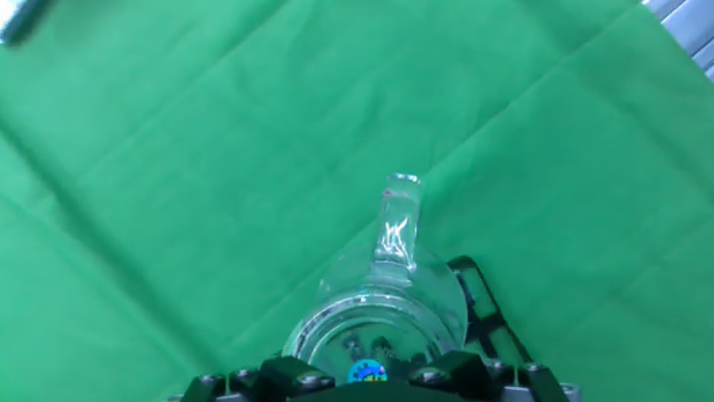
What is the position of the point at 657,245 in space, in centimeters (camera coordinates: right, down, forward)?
(25.2, 3.7, 50.3)

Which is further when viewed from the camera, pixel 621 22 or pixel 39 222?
pixel 39 222

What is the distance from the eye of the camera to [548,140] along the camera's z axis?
49.9 cm

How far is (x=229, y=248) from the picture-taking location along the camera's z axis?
51.7 centimetres

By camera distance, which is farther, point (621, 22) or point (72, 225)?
point (72, 225)

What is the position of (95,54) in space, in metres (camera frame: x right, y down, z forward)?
(-0.212, -0.118, 0.505)

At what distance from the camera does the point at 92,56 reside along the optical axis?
505 mm

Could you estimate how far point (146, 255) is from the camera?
1.704ft

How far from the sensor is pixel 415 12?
1.619 ft

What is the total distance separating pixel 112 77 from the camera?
507 mm

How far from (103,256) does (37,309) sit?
0.235ft

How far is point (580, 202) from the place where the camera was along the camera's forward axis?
0.503 meters

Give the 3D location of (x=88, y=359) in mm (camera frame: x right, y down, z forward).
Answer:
(-224, 132, 526)

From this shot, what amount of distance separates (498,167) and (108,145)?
0.322 meters

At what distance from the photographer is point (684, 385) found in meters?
0.513

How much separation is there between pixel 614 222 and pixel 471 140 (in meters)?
0.138

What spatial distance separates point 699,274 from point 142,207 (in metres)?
0.468

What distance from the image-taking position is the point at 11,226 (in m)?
0.518

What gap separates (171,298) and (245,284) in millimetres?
63

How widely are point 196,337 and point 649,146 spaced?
409 mm
